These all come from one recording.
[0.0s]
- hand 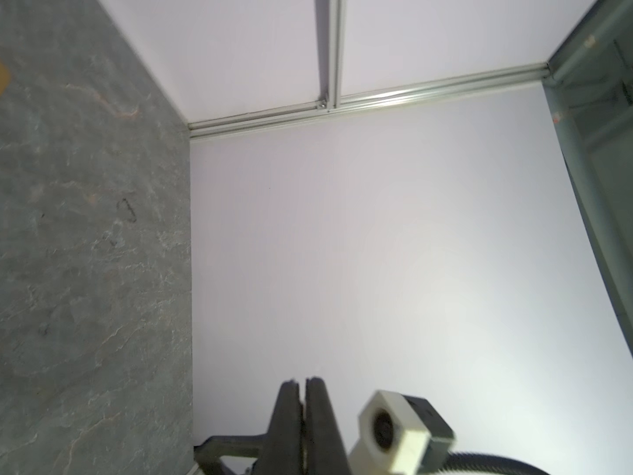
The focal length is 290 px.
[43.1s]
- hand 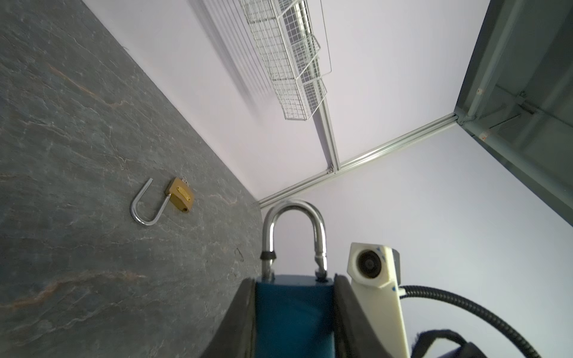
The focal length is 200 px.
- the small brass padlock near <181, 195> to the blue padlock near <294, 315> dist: 37 centimetres.
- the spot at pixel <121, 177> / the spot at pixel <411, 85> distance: 88 centimetres.
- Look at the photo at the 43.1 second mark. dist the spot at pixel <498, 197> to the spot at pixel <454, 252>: 26 centimetres.
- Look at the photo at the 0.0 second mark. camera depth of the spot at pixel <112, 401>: 37 centimetres.
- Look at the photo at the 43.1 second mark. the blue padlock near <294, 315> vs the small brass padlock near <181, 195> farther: The small brass padlock.
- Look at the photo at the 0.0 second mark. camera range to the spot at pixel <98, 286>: 37 centimetres.
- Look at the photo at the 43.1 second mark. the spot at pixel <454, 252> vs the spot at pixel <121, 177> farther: The spot at pixel <454, 252>.
